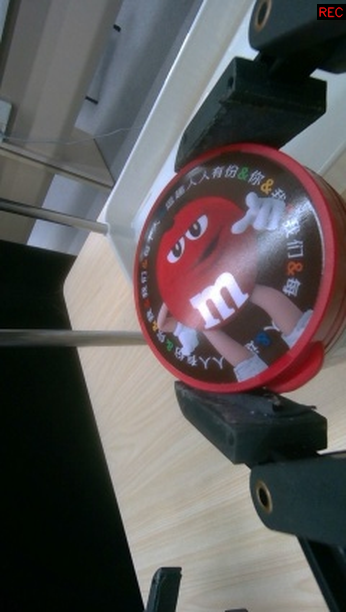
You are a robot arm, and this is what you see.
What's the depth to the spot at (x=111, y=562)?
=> 62.7 centimetres.
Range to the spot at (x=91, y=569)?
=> 60.1 centimetres.
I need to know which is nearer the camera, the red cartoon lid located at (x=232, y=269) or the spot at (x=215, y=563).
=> The red cartoon lid located at (x=232, y=269).
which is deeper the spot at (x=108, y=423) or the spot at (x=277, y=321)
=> The spot at (x=108, y=423).
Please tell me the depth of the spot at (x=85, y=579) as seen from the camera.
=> 58.8 centimetres.
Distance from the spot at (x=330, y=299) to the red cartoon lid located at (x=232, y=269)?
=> 2.4 centimetres.
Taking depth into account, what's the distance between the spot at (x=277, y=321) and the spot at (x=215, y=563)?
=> 34.6 centimetres.
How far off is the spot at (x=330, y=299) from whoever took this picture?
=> 6.5 centimetres.
